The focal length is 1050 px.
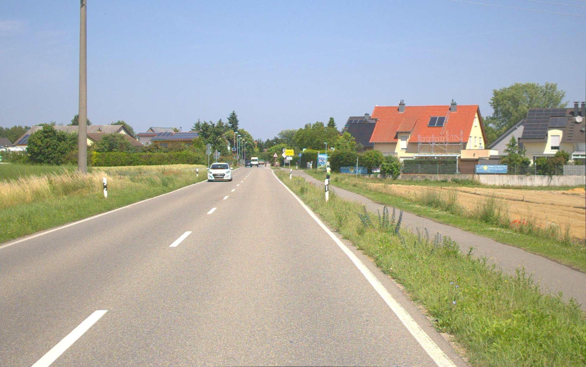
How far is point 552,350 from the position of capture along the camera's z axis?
792 cm

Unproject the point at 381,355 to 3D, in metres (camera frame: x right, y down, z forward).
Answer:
(0.73, 1.41, 8.46)

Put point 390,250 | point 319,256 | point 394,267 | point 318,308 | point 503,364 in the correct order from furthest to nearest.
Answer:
point 319,256 > point 390,250 > point 394,267 > point 318,308 > point 503,364

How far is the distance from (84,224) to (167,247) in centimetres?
799

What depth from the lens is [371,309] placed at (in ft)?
36.6

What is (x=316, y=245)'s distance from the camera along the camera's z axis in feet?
63.8

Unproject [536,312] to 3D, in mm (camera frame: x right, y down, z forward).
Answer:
(2379, 1273, 10157)

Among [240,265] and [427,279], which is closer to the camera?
[427,279]

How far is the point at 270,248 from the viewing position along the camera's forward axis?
60.5 feet

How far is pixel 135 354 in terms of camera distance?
27.3ft

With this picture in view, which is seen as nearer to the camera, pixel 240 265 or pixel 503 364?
pixel 503 364

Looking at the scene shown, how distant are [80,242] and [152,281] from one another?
22.2ft

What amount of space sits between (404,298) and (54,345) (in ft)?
15.8

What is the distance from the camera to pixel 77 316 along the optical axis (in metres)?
10.2

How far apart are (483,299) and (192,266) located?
507cm

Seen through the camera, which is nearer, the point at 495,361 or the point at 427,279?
the point at 495,361

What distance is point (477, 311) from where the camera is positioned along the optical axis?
1050cm

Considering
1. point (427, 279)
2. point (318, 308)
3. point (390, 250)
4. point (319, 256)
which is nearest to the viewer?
point (318, 308)

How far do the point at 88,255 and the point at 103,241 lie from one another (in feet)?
10.1

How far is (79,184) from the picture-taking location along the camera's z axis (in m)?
43.7

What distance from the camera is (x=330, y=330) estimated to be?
967cm

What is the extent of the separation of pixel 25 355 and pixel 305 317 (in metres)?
3.14

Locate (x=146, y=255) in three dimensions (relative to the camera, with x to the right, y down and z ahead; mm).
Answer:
(-2324, 1206, 16788)
